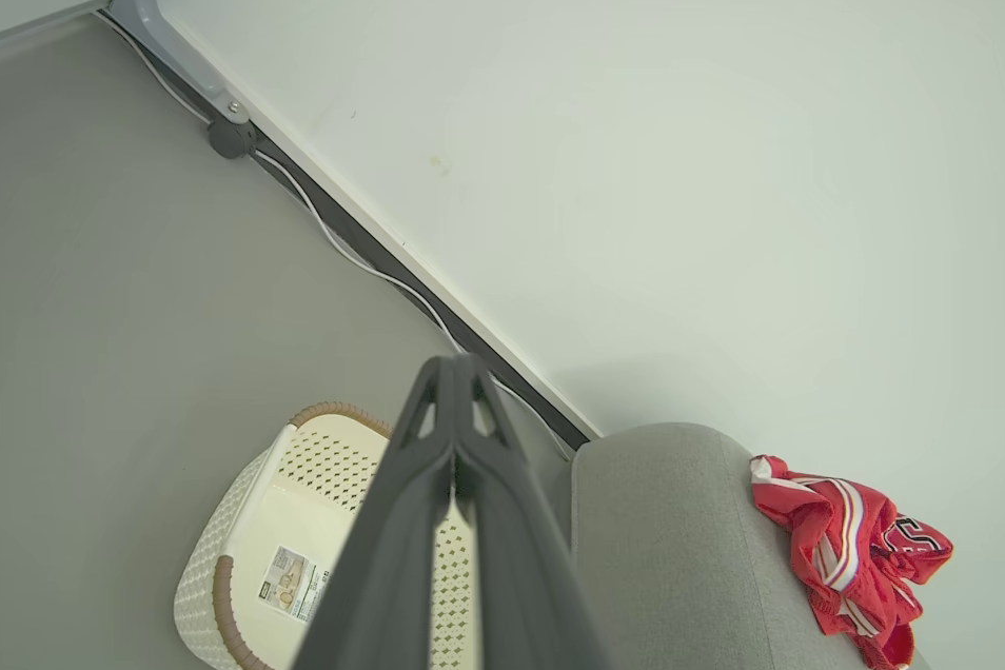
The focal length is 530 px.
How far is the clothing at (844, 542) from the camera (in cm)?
52.6
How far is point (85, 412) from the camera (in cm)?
40.2
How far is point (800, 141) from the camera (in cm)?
51.9
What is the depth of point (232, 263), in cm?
55.6
